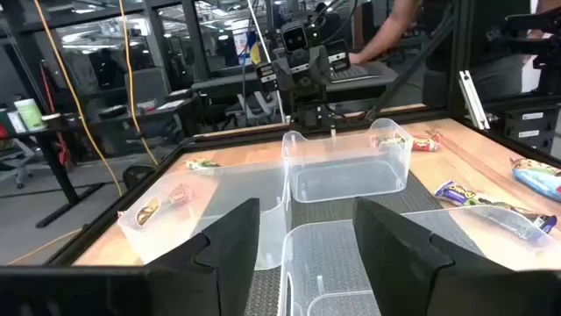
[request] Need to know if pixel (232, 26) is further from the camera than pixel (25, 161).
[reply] No
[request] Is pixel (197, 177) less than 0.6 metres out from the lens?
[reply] Yes
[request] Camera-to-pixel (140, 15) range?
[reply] 3.01 metres
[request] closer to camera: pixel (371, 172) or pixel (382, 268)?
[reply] Pixel (382, 268)
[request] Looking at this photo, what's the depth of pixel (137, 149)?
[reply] 3.27 metres
